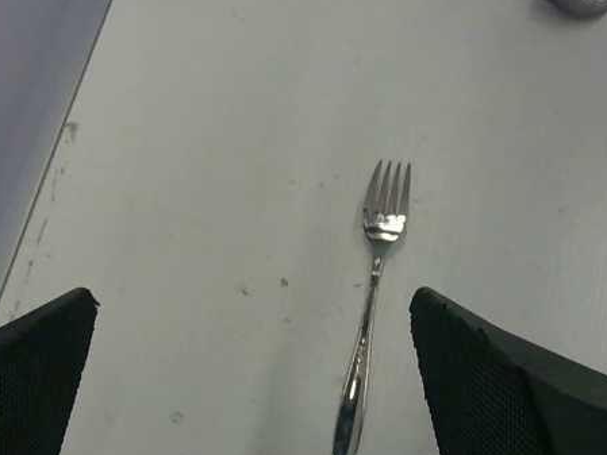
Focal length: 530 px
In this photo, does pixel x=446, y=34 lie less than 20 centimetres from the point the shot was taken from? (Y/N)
N
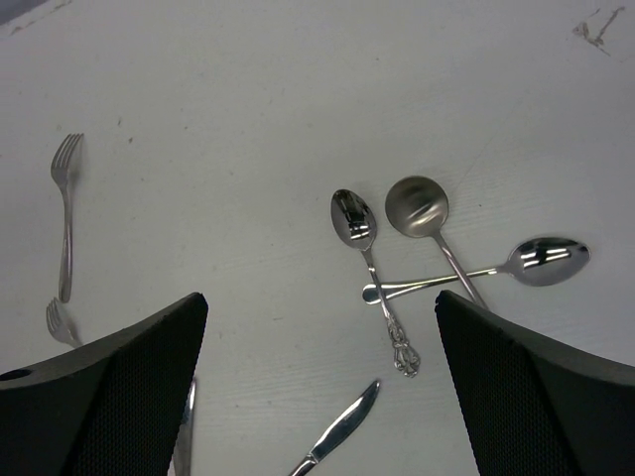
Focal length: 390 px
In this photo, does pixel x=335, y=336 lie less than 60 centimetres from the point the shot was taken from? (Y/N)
Y
